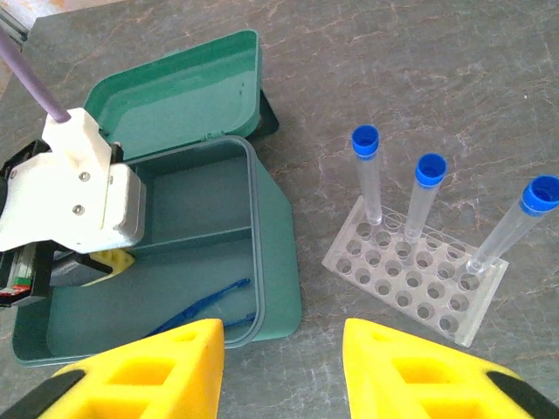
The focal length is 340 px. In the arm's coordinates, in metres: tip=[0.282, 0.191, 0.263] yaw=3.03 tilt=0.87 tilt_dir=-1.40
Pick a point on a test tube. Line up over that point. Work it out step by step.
Test tube: pixel (538, 200)
Spot straight below the gripper: (369, 336)
Gap right in the picture ≈ 0.097 m
Gap up in the picture ≈ 0.058 m
Picture right, in the arm's axes = (cos(yaw), sin(yaw)) = (cos(3.03), sin(3.03)) = (-0.994, 0.111)
Picture up, in the arm's axes = (-sin(yaw), cos(yaw)) = (-0.111, -0.994)
Move = gap right · picture right + gap up · picture up = 0.097 · (-0.994, 0.111) + 0.058 · (-0.111, -0.994) = (-0.103, -0.047) m
Target = tip + move = (0.282, 0.191) + (-0.103, -0.047) = (0.179, 0.144) m
Distance to move = √((-0.103)² + (-0.047)²) = 0.113 m
Lined up to begin with (within 0.02 m)? 0.113 ≥ 0.02, so no
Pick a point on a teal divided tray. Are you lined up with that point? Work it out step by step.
Teal divided tray: pixel (220, 223)
Spot straight below the gripper: (369, 336)
Gap right in the picture ≈ -0.105 m
Gap up in the picture ≈ 0.089 m
Picture right, in the arm's axes = (cos(yaw), sin(yaw)) = (cos(3.03), sin(3.03)) = (-0.994, 0.111)
Picture up, in the arm's axes = (-sin(yaw), cos(yaw)) = (-0.111, -0.994)
Move = gap right · picture right + gap up · picture up = -0.105 · (-0.994, 0.111) + 0.089 · (-0.111, -0.994) = (0.094, -0.100) m
Target = tip + move = (0.282, 0.191) + (0.094, -0.100) = (0.376, 0.091) m
Distance to move = √(0.094² + (-0.100)²) = 0.137 m
Lined up (within 0.02 m)? 0.137 ≥ 0.02, so no
